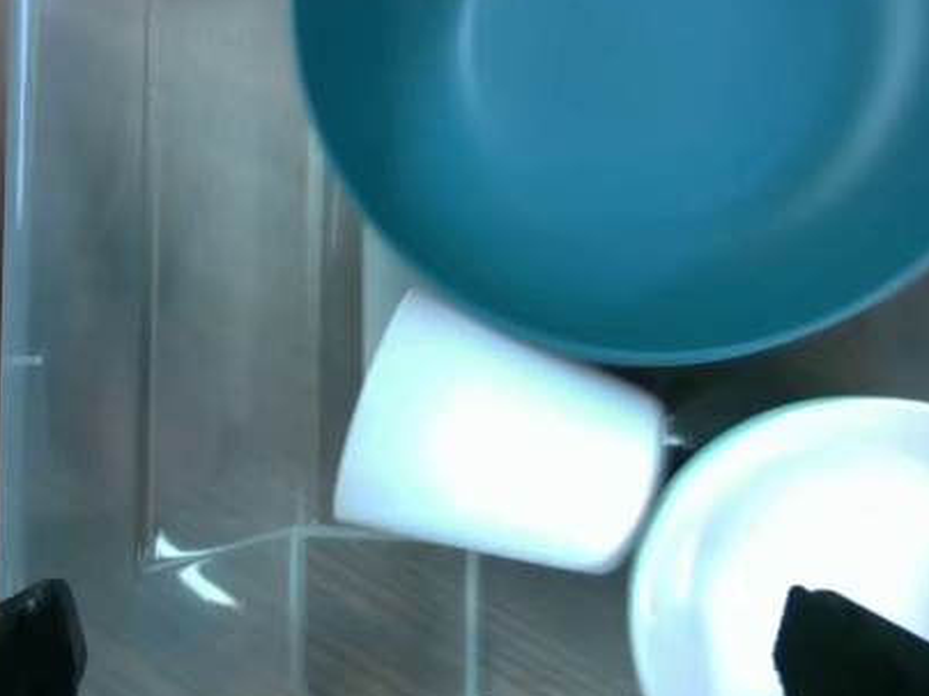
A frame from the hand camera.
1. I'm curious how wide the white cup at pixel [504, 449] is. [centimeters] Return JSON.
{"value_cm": 5.9}
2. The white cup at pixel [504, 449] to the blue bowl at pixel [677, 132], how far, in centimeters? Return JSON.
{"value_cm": 11.8}
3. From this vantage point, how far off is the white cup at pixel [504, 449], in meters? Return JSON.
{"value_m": 0.204}
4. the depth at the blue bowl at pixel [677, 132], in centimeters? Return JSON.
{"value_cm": 23.9}
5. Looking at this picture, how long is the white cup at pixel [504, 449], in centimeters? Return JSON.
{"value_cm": 8.4}
